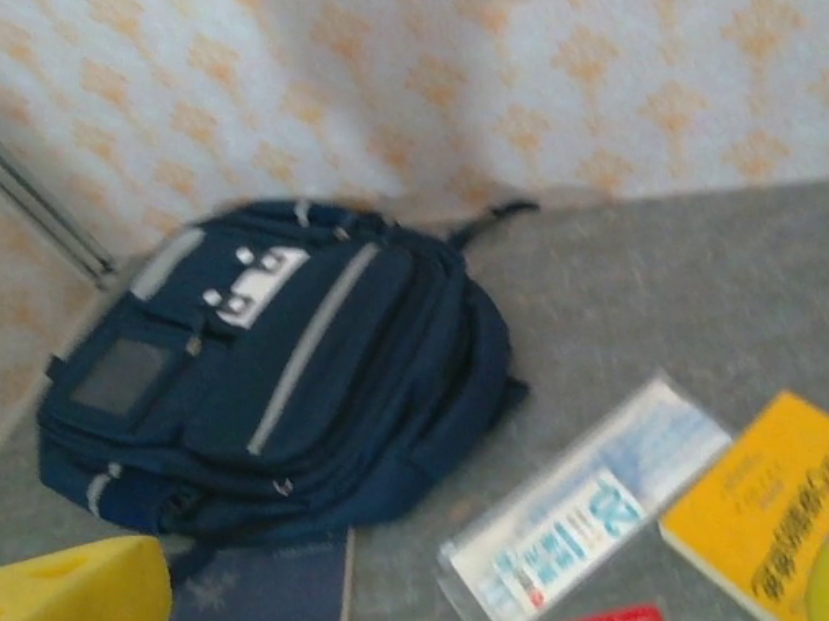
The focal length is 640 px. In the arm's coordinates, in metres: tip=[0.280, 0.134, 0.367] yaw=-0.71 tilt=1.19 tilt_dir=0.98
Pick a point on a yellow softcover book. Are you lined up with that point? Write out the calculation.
Yellow softcover book: at (824, 505)
Where the gripper would land, going straight down: below the picture
Gap right in the picture ≈ 0.124 m
Gap up in the picture ≈ 0.149 m
Picture right, in the arm's axes = (cos(yaw), sin(yaw)) = (cos(-0.71), sin(-0.71)) = (0.758, -0.652)
Picture up, in the arm's axes = (-sin(yaw), cos(yaw)) = (0.652, 0.758)
Move = gap right × picture right + gap up × picture up = 0.124 × (0.758, -0.652) + 0.149 × (0.652, 0.758) = (0.191, 0.032) m
Goal = tip + move = (0.280, 0.134) + (0.191, 0.032) = (0.471, 0.166) m
Distance to move = √(0.191² + 0.032²) = 0.194 m
Lined up (within 0.02 m)? 0.194 ≥ 0.02, so no
